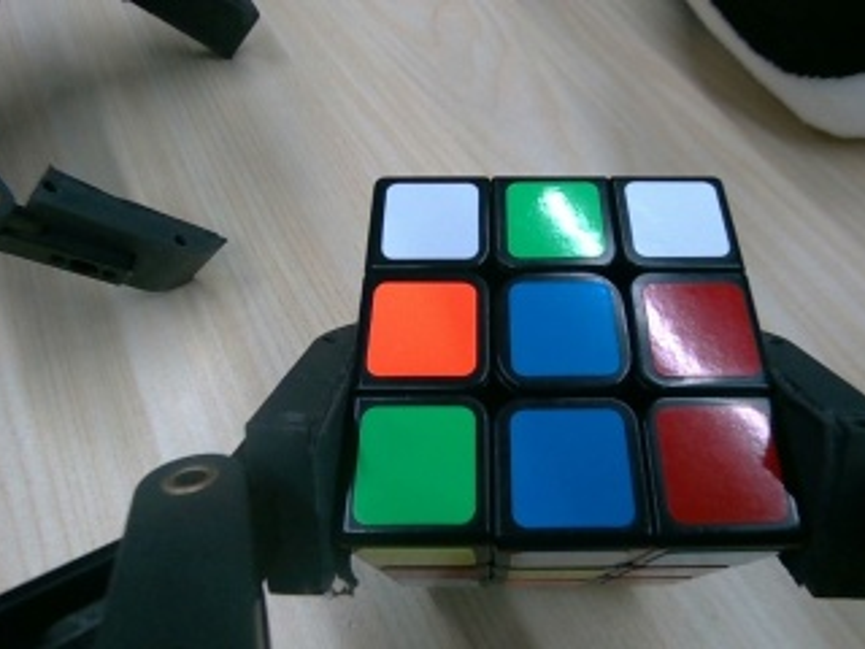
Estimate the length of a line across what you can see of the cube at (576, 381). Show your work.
Real size ≈ 5.1 cm
Edge pixels: (358, 381), (769, 381)
Apparent size = 769 - 358 = 411 px
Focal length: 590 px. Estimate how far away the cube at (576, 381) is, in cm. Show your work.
Distance = focal length * real size / apparent size = 590 * 5.1 / 411 = 7.3 cm
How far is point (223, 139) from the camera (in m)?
0.19
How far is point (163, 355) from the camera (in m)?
0.15
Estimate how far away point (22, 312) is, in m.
0.16
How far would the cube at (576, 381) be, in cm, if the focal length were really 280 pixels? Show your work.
Distance = focal length * real size / apparent size = 280 * 5.1 / 411 = 3.5 cm
